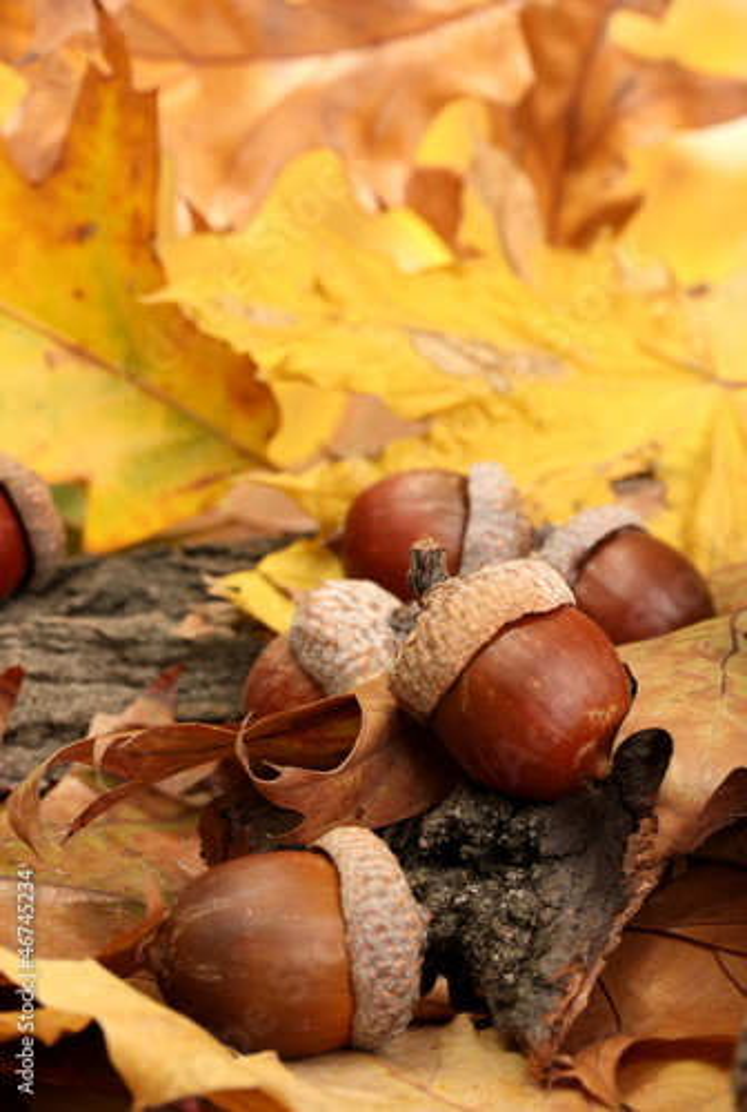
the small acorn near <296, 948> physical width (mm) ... 19
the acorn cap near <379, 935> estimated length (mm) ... 20
